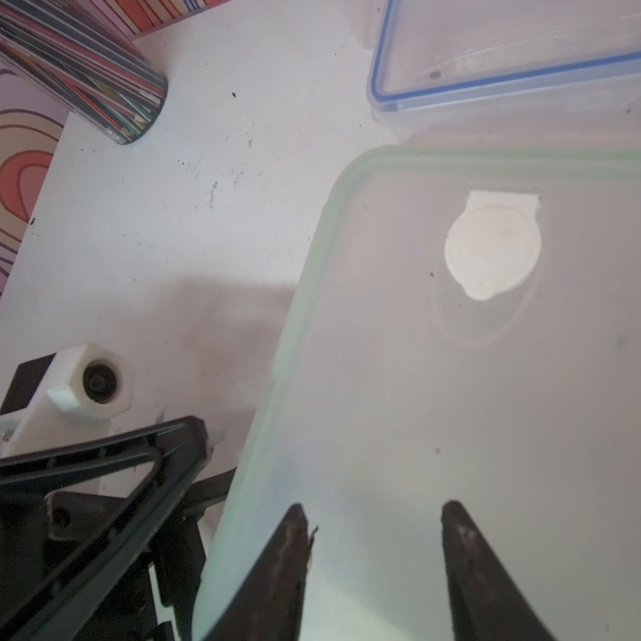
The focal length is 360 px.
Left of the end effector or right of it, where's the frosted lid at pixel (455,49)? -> Right
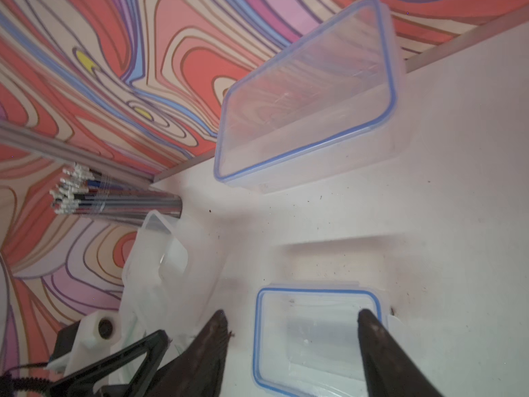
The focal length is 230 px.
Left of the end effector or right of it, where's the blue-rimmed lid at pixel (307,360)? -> Right
